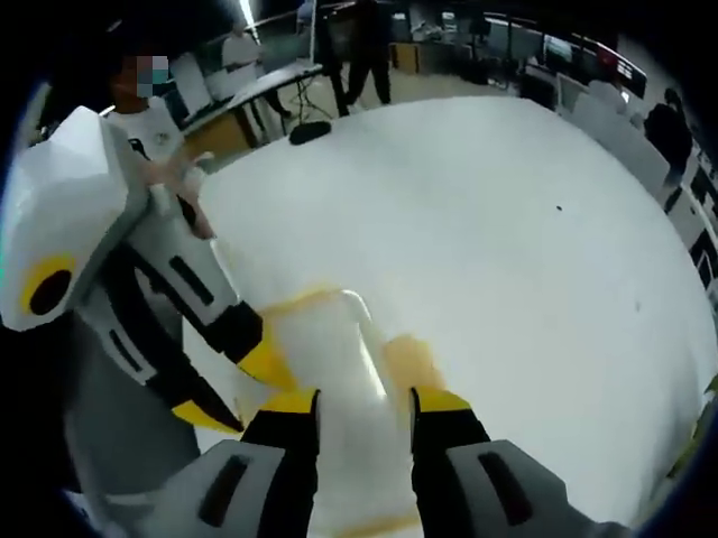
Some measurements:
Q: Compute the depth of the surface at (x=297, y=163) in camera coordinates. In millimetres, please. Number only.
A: 414
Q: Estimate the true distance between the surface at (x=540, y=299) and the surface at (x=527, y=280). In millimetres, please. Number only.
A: 27
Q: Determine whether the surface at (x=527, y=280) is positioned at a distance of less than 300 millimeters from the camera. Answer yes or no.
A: Yes.
